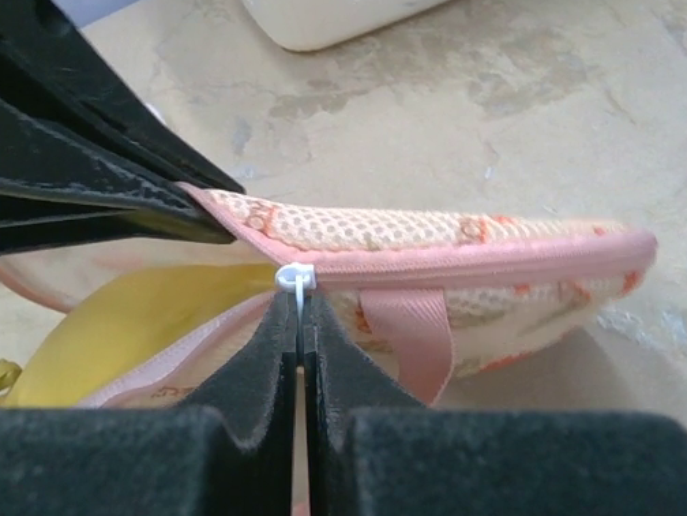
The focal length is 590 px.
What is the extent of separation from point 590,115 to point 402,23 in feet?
0.569

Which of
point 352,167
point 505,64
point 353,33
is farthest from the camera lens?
point 353,33

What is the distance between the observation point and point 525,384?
272 millimetres

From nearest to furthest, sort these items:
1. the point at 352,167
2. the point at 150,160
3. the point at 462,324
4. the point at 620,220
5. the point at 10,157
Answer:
the point at 10,157
the point at 150,160
the point at 462,324
the point at 620,220
the point at 352,167

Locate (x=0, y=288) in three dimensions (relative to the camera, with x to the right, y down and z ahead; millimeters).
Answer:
(-233, 21, 385)

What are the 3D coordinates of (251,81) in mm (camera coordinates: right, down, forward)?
(-74, -140, 461)

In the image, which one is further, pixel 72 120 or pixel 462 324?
pixel 462 324

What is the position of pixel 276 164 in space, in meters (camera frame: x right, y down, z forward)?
(-0.046, -0.063, 0.397)

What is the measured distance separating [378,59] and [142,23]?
0.884 feet

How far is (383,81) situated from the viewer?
42.4cm

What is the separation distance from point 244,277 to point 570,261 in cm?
9.0

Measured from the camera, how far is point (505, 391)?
0.273m

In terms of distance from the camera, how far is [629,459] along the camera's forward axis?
3.3 centimetres

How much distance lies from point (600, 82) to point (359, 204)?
6.73 inches

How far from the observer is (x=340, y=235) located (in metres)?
0.150

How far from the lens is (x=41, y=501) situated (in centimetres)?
3.0

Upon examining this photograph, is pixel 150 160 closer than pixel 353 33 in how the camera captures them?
Yes

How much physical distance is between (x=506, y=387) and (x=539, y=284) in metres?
0.123

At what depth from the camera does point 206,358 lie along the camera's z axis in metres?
0.153

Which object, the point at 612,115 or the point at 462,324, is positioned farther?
the point at 612,115

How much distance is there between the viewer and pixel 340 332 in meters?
0.114

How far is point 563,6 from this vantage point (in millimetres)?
430

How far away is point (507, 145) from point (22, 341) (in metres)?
0.322
